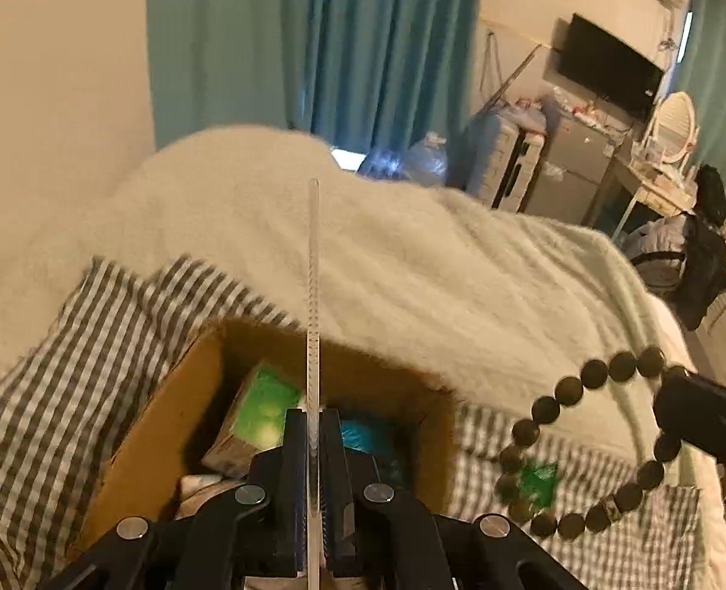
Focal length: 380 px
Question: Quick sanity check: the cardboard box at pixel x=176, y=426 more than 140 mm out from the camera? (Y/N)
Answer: Y.

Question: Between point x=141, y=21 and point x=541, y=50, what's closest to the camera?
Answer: That's point x=141, y=21.

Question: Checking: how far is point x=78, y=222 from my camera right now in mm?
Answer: About 431 mm from the camera.

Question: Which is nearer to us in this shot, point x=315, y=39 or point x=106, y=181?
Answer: Point x=106, y=181 is in front.

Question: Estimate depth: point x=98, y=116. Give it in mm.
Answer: It's about 521 mm away.

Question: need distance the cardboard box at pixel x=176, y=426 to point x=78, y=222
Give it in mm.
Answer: The distance is about 377 mm.

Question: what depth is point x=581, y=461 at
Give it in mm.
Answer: Around 410 mm.

